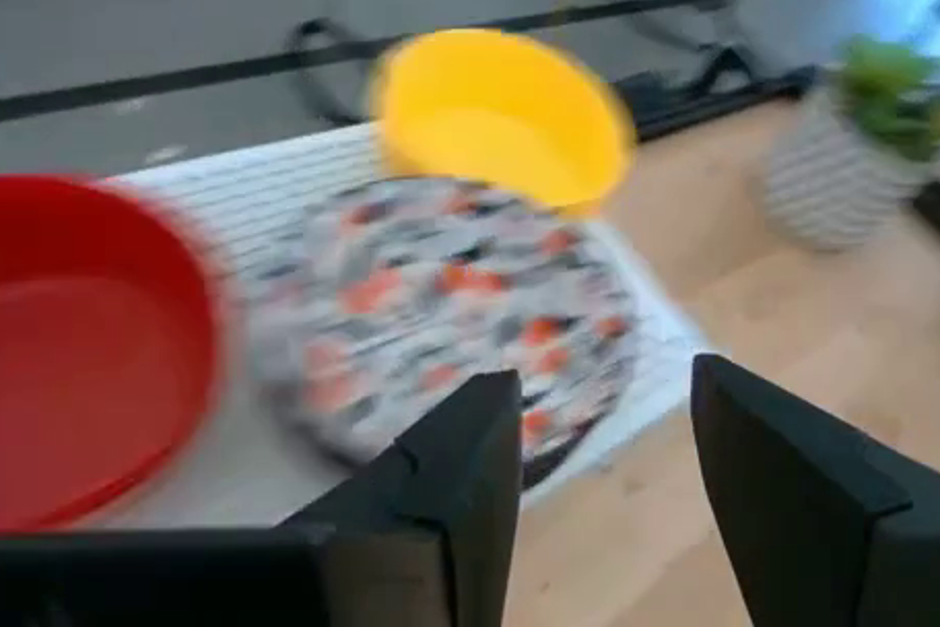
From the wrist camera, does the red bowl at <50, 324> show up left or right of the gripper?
left

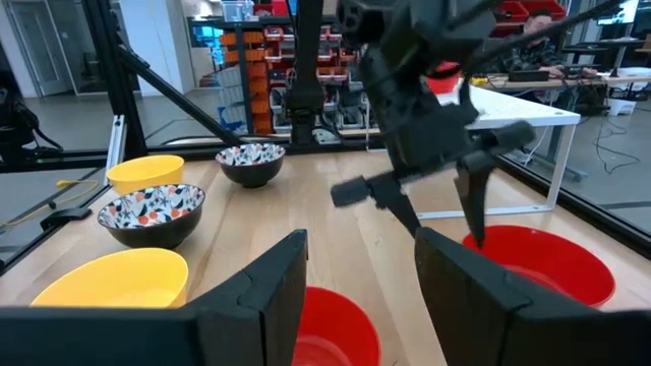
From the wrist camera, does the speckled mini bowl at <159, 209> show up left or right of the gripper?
left

